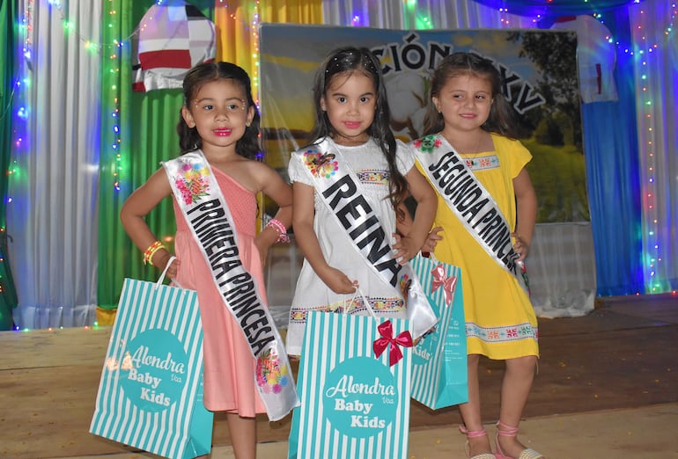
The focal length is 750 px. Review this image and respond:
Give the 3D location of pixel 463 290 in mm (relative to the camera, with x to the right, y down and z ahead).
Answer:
(345, 170, 2090)

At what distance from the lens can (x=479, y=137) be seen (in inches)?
85.6

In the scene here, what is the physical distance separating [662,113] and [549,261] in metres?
1.63

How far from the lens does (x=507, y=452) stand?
6.76 feet

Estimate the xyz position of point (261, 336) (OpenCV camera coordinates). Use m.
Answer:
(-0.19, 0.26, 1.82)

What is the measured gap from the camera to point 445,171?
2.12 meters

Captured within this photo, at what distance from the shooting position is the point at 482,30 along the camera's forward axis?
511 cm

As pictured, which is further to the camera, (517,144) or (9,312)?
(9,312)

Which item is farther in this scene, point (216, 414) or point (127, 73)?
point (127, 73)

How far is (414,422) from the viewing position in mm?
2502

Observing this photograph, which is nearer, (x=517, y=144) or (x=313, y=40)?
(x=517, y=144)

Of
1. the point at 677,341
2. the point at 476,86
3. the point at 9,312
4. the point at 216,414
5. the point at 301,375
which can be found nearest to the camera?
the point at 301,375

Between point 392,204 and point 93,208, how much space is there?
3437 mm

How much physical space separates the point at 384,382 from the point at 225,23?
148 inches

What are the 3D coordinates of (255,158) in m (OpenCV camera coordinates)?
(-0.23, -0.19, 2.06)

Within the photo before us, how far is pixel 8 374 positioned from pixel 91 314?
156 centimetres

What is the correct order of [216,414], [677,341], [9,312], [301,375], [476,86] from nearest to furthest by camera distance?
[301,375], [476,86], [216,414], [677,341], [9,312]

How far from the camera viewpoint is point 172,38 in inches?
184

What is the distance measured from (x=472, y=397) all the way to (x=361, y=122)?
2.73ft

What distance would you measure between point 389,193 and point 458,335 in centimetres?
41

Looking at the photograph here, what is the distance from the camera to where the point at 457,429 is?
2379 millimetres

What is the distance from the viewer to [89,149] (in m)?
4.88

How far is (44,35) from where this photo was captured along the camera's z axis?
15.7 feet
